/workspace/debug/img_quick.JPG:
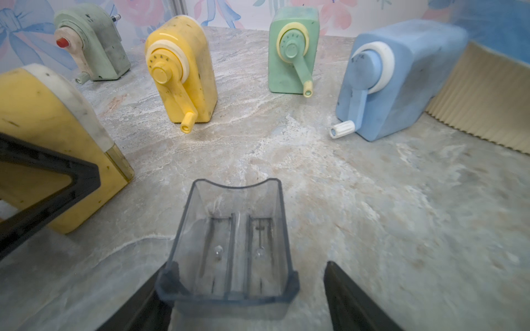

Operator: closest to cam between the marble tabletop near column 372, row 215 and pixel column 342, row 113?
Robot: the marble tabletop near column 372, row 215
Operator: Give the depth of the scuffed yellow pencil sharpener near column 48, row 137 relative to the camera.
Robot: about 106 mm
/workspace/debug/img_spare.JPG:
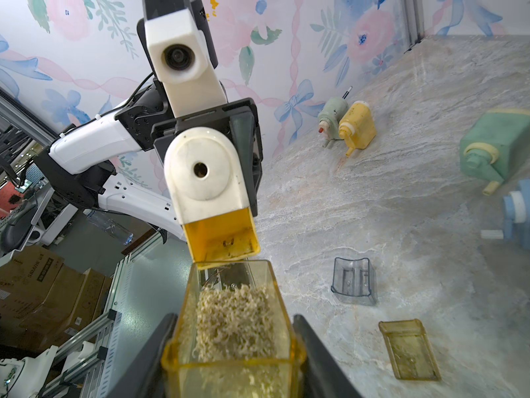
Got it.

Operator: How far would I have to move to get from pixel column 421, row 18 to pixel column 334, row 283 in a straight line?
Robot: about 757 mm
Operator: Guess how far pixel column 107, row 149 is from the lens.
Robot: about 331 mm
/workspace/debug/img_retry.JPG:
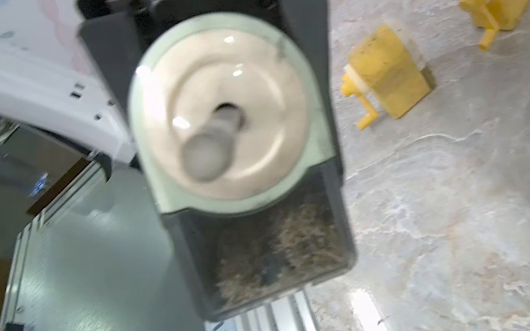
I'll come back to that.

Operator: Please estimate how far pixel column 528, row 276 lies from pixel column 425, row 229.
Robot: about 94 mm
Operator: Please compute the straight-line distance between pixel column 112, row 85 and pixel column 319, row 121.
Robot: about 80 mm
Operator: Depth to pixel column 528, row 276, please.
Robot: about 268 mm
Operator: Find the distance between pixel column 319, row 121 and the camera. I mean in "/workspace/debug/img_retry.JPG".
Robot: about 122 mm
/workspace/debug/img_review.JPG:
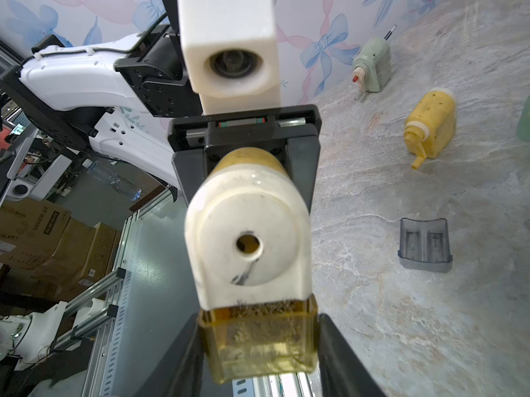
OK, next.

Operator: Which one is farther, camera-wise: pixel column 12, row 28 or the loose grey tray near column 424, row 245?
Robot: pixel column 12, row 28
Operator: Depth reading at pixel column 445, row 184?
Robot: about 346 mm
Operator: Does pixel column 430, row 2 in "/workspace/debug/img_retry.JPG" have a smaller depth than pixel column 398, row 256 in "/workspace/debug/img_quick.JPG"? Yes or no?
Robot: no
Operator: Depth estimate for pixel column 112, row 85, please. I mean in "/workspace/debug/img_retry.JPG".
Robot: about 156 mm
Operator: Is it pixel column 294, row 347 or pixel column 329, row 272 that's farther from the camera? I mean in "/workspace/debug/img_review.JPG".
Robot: pixel column 329, row 272
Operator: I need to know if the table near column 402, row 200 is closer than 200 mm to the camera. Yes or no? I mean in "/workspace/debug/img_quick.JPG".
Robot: yes
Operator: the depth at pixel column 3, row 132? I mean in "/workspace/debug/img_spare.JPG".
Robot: about 514 mm
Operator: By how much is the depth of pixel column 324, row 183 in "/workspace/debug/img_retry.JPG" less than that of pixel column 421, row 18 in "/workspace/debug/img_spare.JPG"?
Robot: 568 mm
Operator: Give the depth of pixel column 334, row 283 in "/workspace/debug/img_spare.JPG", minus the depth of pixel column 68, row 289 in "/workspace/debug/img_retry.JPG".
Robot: -318 mm
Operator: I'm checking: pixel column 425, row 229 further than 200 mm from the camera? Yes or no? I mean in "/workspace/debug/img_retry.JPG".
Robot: yes
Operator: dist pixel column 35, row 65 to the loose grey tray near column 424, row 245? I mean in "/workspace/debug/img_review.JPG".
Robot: about 553 mm
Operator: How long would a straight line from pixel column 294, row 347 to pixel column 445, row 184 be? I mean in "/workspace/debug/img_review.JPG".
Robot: about 383 mm
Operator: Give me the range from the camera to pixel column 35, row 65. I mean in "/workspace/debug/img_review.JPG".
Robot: about 270 mm
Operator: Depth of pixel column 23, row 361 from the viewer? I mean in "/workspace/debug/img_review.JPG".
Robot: about 673 mm
